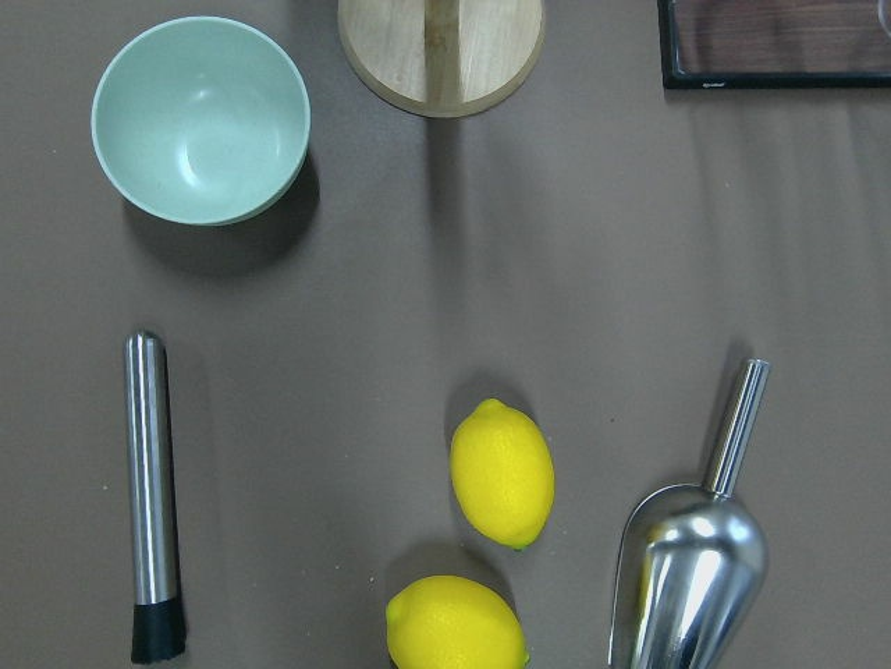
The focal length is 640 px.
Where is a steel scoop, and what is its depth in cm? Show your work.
Pixel: (691, 570)
Edges: (634, 509), (755, 521)
Span in pixels = sqrt((755 - 634)**2 + (521 - 509)**2) = 122 px
Actual span ~ 7.7 cm
Depth = focal length * actual span / span in pixels = 640 * 7.7 / 122 = 40.4 cm
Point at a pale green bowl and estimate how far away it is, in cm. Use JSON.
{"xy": [199, 119], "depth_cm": 44.9}
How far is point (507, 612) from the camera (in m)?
0.40
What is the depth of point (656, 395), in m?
0.45
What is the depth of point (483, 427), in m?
0.39
